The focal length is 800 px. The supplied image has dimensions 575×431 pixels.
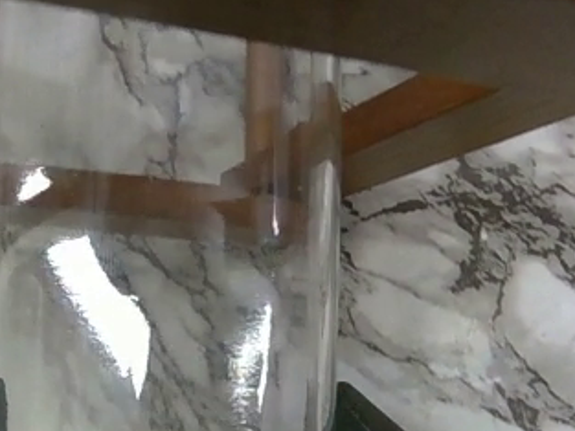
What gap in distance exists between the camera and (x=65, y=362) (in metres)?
0.10

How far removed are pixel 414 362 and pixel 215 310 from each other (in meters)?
0.09

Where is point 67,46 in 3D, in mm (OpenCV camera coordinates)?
(-31, -24, 113)

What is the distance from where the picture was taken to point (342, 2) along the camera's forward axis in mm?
75

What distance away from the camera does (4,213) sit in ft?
0.35

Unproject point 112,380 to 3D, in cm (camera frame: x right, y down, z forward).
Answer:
(-2.3, 2.2, 10.4)

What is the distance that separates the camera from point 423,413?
0.602ft

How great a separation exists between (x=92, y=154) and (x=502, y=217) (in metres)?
0.11

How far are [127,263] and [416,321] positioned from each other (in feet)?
0.32

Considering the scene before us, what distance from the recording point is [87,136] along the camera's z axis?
0.11m

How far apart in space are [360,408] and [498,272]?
7.2 cm

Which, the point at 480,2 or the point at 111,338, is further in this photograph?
the point at 111,338

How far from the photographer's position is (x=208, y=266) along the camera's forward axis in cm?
10.9

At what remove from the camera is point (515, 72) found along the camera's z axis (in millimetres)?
91

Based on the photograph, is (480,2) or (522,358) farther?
(522,358)

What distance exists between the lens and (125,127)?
110 mm

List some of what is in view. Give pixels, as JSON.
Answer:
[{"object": "clear bottle", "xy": [146, 277]}]

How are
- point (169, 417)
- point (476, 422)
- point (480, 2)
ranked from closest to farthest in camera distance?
point (480, 2) < point (169, 417) < point (476, 422)
